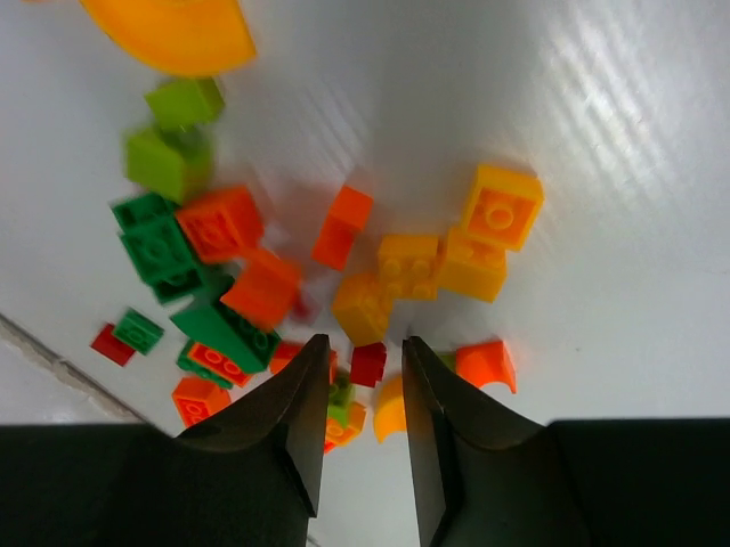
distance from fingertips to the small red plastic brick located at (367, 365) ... 1.1 centimeters
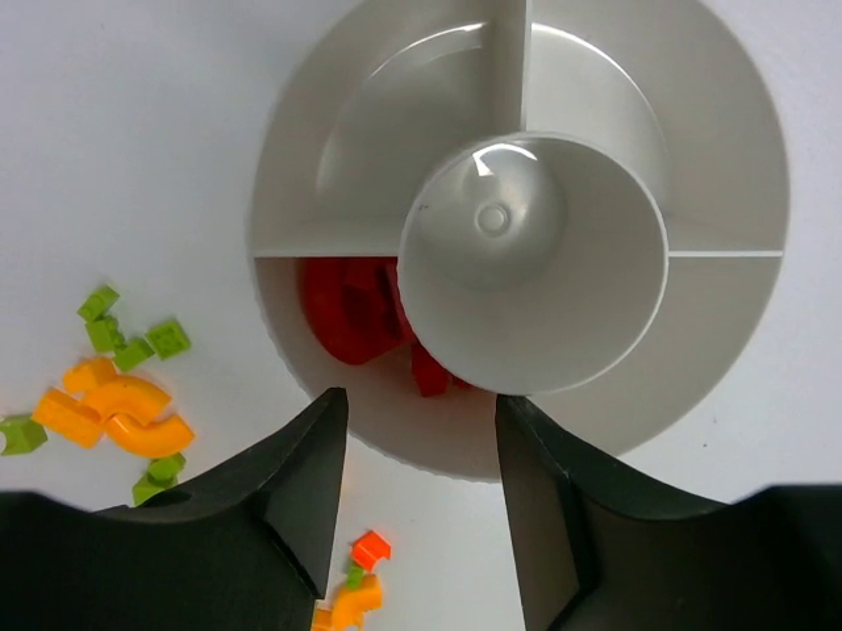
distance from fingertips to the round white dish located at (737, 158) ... 11.4 centimeters
